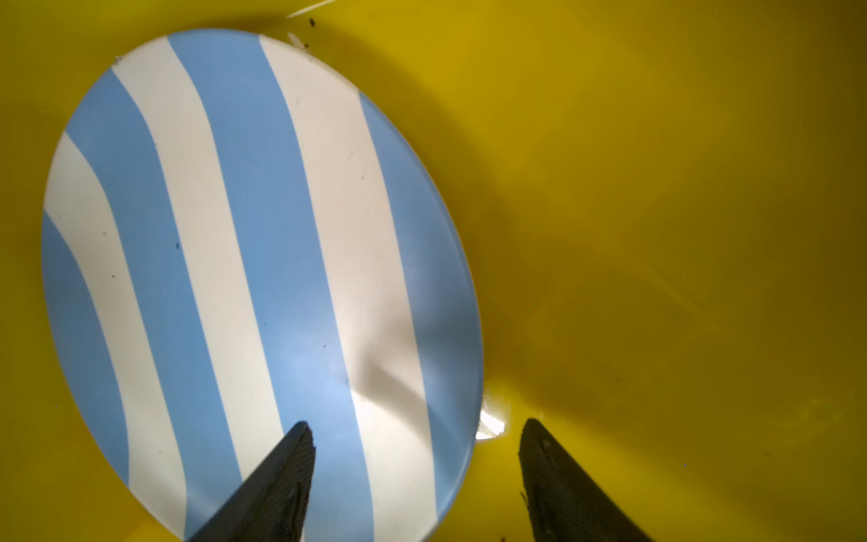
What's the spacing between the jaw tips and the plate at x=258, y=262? It measures 3.1 in.
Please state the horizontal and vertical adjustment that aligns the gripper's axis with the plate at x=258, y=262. Go 2.2 in to the left and 1.5 in up.
